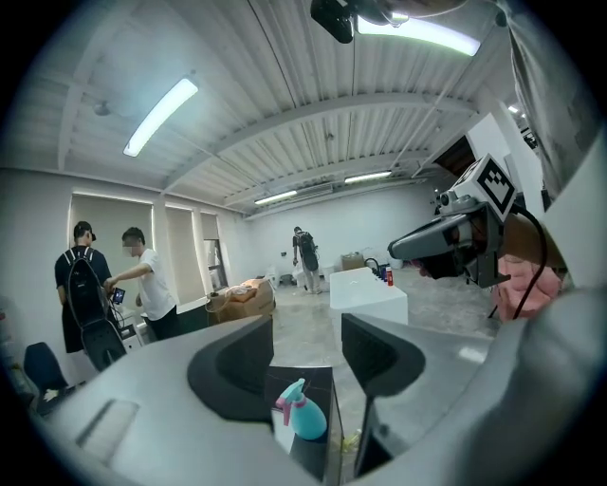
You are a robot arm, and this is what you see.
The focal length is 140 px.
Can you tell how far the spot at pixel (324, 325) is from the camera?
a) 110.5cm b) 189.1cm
b) 189.1cm
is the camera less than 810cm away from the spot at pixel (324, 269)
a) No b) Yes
b) Yes
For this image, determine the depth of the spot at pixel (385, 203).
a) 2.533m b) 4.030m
b) 4.030m
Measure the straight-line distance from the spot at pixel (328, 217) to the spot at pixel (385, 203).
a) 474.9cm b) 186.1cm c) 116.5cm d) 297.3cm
b) 186.1cm
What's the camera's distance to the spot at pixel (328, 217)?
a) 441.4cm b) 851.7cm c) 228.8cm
a) 441.4cm
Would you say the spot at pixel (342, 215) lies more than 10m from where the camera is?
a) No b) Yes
a) No
